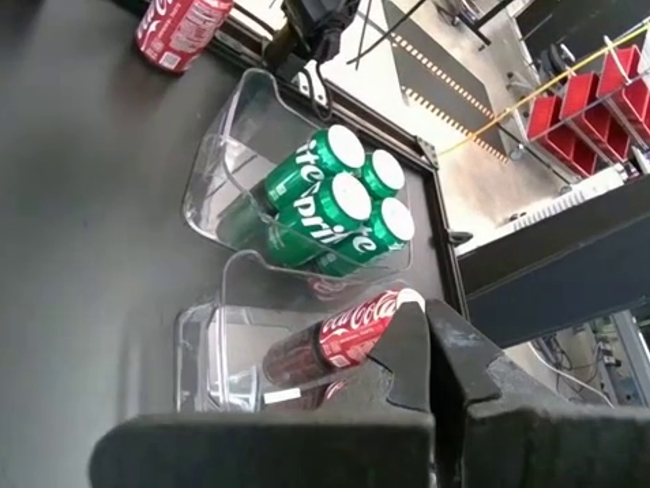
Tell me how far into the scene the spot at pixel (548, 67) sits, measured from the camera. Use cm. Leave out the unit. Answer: 417.4
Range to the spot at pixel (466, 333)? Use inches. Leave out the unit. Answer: 3.2
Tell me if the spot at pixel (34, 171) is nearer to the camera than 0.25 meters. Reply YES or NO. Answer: NO
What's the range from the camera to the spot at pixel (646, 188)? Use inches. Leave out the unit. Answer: 54.2
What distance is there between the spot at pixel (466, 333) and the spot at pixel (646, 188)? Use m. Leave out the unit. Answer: 1.693
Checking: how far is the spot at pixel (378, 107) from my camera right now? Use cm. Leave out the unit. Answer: 81.0
